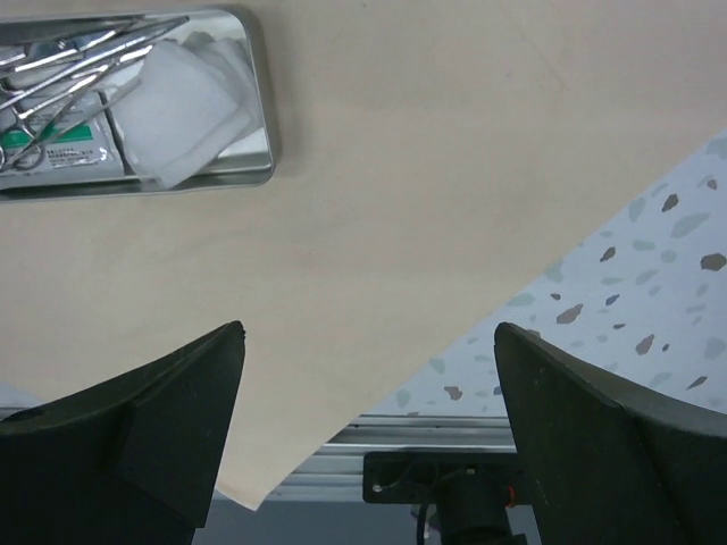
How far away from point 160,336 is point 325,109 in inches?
8.55

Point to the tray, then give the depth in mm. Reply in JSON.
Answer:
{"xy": [264, 102], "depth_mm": 243}

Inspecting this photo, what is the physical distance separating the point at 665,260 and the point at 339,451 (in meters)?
0.314

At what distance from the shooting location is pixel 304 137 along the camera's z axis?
26.1 centimetres

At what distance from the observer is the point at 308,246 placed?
0.988 feet

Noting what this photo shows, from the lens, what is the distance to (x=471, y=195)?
282 millimetres

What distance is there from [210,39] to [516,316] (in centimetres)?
26.8

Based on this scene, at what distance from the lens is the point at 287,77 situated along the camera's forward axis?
24.3 cm

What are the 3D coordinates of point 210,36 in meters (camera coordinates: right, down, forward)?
(-0.084, -0.126, 0.230)

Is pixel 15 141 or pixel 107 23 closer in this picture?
pixel 107 23

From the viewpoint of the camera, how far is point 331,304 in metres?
0.329

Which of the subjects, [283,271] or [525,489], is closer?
[283,271]

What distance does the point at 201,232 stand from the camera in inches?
11.57

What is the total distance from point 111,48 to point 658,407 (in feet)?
0.918

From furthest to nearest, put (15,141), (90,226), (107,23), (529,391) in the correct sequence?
(90,226) → (15,141) → (107,23) → (529,391)

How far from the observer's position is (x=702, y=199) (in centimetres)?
28.7

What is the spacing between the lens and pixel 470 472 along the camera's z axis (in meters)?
0.421

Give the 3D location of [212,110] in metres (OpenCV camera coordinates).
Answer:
(-0.085, -0.089, 0.235)
